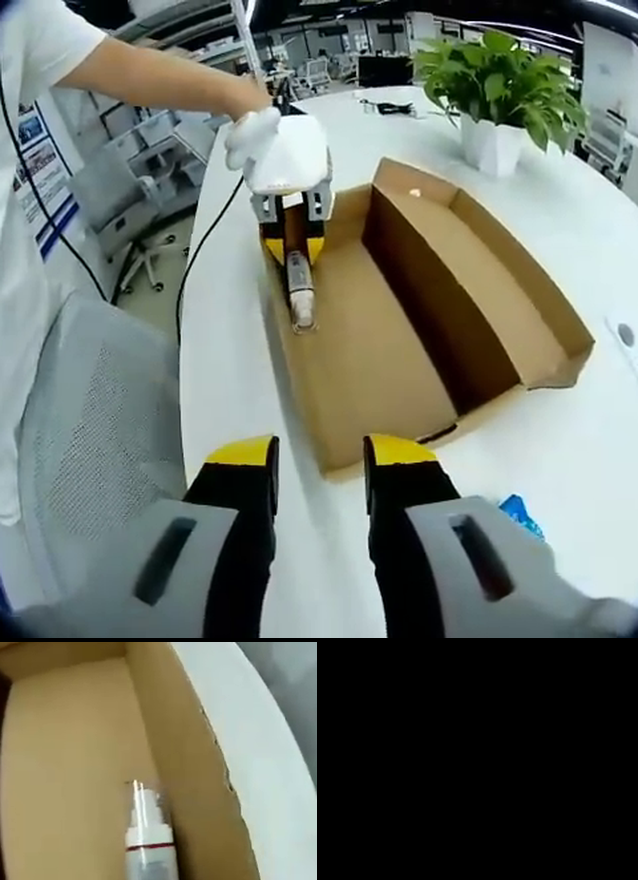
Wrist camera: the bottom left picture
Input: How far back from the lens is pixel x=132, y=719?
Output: 17.9 centimetres
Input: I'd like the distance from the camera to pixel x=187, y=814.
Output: 11.5 centimetres
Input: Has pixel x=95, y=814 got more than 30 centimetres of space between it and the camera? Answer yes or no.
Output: no
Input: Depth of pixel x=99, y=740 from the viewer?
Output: 16.7 centimetres
